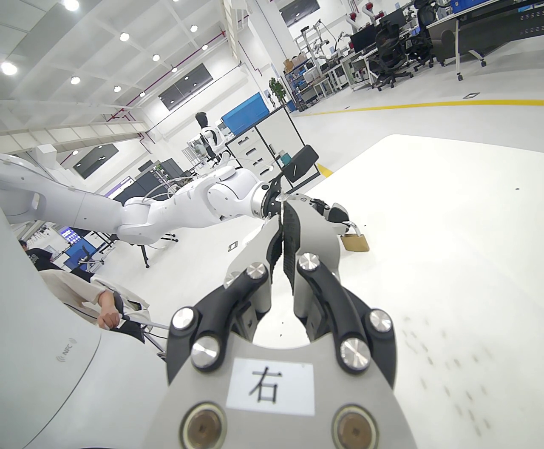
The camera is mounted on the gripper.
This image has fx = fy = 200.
depth from camera for the small brass padlock located at [356, 243]
[A] 36.3 cm
[B] 9.5 cm
[C] 71.0 cm
[D] 18.5 cm

A

dist the small brass padlock located at [356, 243] to the spot at [474, 286]?
[A] 8.4 cm
[B] 16.4 cm
[C] 62.7 cm
[D] 32.0 cm

B

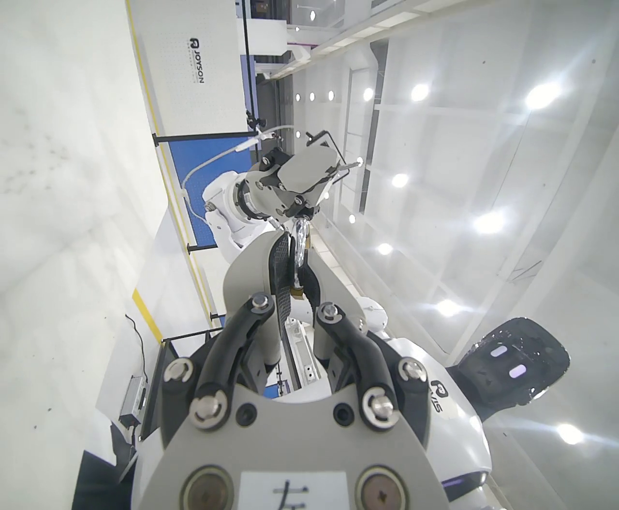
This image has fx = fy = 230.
depth from camera for the spot at [415, 298]
[A] 504.5 cm
[B] 107.1 cm
[C] 232.4 cm
[D] 1095.1 cm

A

dist the steel shackle located at [301, 239] to the spot at [125, 286]?
[A] 124.9 cm
[B] 68.5 cm
[C] 227.8 cm
[D] 37.6 cm

D

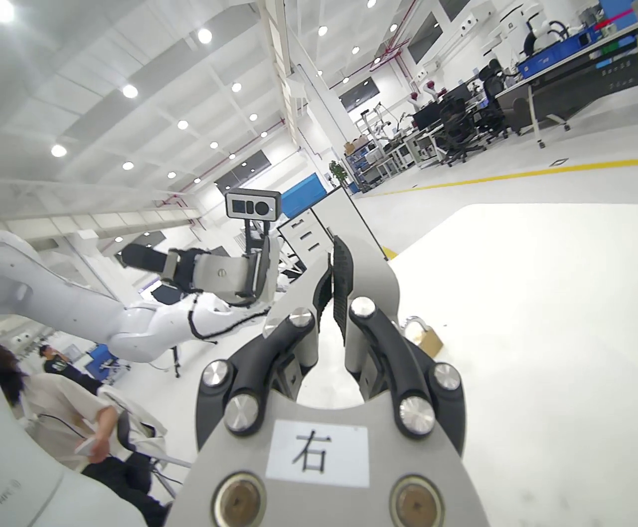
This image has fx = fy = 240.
depth from camera for the spot at [532, 285]
[A] 47.1 cm
[B] 77.6 cm
[C] 128.0 cm
[D] 28.6 cm

D

dist the spot at [403, 265] to the spot at [574, 261]?
[A] 10.1 cm
[B] 16.9 cm
[C] 28.4 cm
[D] 47.7 cm

C

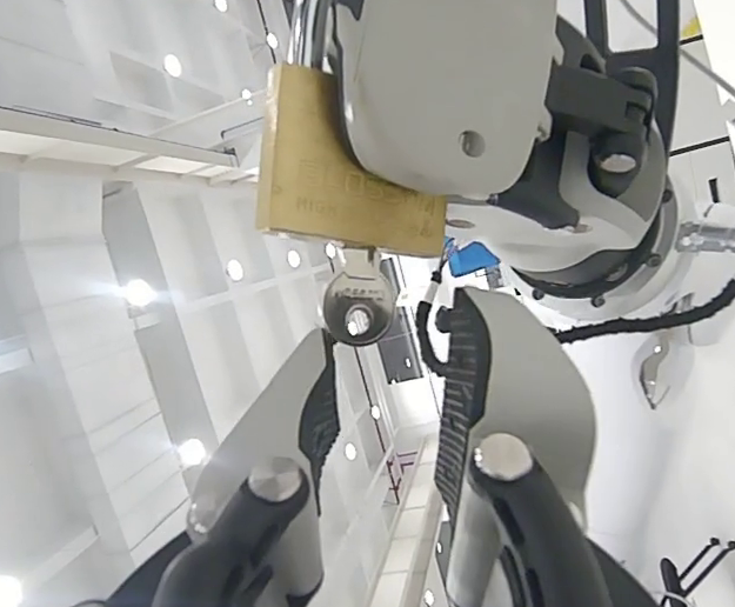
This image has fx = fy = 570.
depth from camera for the brass lock located at [305, 172]
[A] 7.1 cm
[B] 22.5 cm
[C] 4.0 cm
[D] 12.7 cm

D

dist the key located at [354, 311] to the brass lock located at [305, 172]?
[A] 3.4 cm
[B] 1.8 cm
[C] 0.9 cm

A

